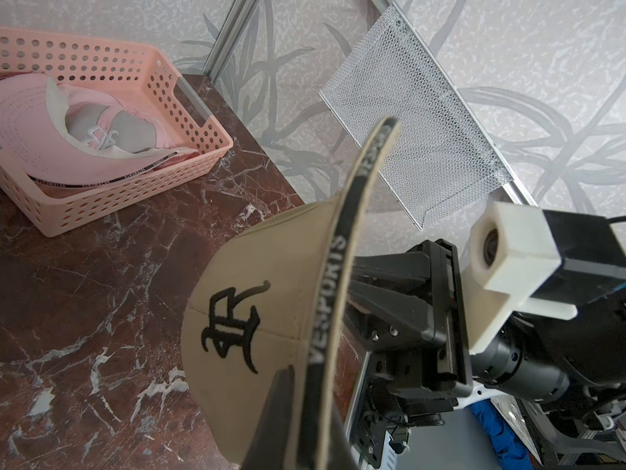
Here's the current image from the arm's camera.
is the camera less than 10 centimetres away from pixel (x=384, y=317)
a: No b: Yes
a: No
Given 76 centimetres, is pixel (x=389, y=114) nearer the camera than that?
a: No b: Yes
b: Yes
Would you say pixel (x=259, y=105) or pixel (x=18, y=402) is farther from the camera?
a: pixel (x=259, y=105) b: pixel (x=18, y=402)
a: pixel (x=259, y=105)
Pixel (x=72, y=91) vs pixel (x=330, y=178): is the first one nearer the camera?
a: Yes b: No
a: Yes
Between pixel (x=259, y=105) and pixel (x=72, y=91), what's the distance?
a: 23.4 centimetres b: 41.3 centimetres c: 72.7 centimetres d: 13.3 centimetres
b: 41.3 centimetres
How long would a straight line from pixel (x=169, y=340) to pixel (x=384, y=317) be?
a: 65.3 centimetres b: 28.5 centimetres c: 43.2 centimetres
b: 28.5 centimetres
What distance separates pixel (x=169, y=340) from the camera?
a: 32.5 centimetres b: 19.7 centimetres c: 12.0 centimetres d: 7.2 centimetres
a: 32.5 centimetres
